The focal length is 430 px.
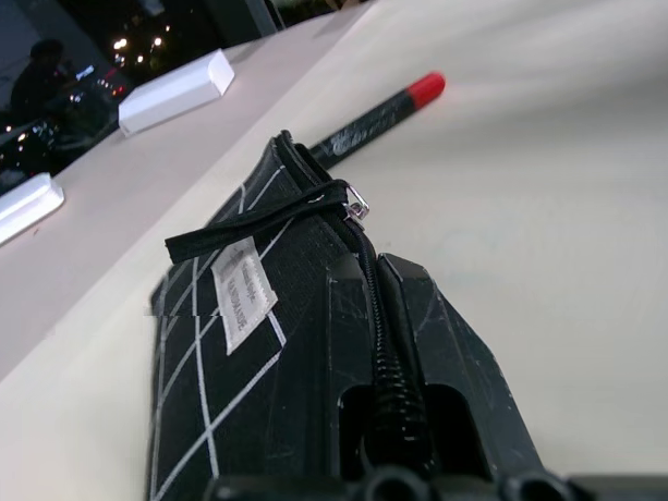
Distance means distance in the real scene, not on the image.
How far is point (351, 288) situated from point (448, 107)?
0.818 ft

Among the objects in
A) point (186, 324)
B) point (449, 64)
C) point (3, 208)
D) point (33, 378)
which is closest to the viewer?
point (186, 324)

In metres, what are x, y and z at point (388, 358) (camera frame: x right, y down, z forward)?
(0.009, 0.018, 0.070)

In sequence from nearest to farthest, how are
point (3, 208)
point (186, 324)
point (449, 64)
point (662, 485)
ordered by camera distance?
point (662, 485) < point (186, 324) < point (449, 64) < point (3, 208)

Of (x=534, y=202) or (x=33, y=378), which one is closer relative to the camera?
(x=534, y=202)

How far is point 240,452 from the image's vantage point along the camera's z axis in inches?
4.57

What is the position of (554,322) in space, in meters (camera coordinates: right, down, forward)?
(0.075, 0.025, 0.145)

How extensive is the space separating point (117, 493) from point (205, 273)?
0.301ft

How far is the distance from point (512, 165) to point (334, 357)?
188mm

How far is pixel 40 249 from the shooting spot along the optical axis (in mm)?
422

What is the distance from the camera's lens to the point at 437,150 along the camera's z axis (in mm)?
256

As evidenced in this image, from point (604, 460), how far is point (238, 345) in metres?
0.110

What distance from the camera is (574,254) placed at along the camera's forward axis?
0.533ft

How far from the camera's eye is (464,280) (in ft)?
0.569

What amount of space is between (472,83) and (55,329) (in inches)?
13.16

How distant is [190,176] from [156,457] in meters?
0.299

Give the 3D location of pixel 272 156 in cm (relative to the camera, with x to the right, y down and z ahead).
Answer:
(-2.9, -4.5, 20.3)

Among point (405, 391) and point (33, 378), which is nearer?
point (405, 391)

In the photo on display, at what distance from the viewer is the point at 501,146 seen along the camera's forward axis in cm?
23.3

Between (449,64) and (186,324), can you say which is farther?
(449,64)

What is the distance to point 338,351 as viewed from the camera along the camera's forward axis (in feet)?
0.215

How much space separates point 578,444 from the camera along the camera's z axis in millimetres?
117

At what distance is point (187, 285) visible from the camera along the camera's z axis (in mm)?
199
